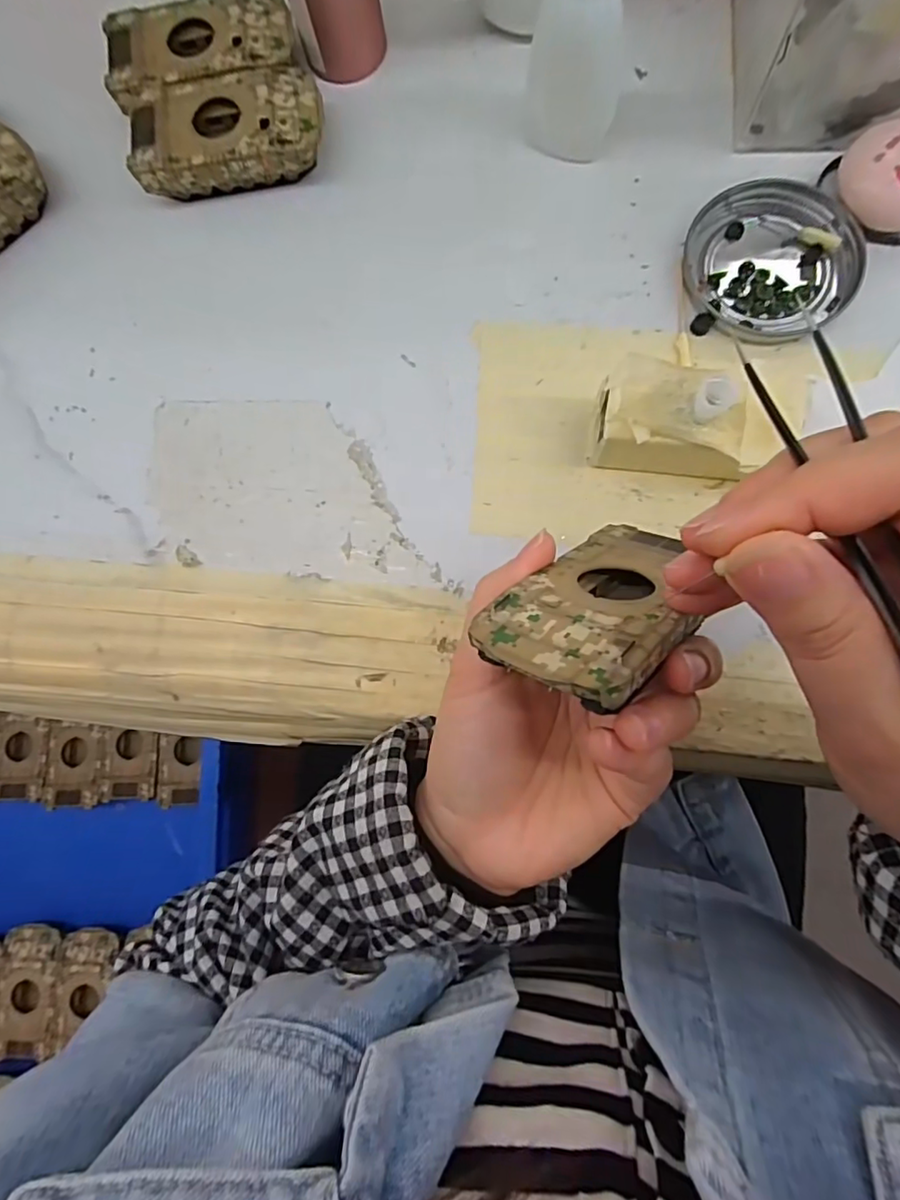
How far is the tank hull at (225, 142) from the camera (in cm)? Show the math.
Endpoints: (126, 158), (323, 124)
Actual span ≈ 10.4 cm
Span in the image = √((323 - 126)² + (158 - 124)²) = 200 px
Focal length ≈ 570 px
Depth = focal length · actual span / span in the image = 570 · 10.4 / 200 = 29.6 cm
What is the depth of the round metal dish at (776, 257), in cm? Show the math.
Endpoints: (681, 261), (866, 261)
Actual span ≈ 8.8 cm
Span in the image = 866 - 681 = 185 px
Depth = focal length · actual span / span in the image = 570 · 8.8 / 185 = 27.1 cm
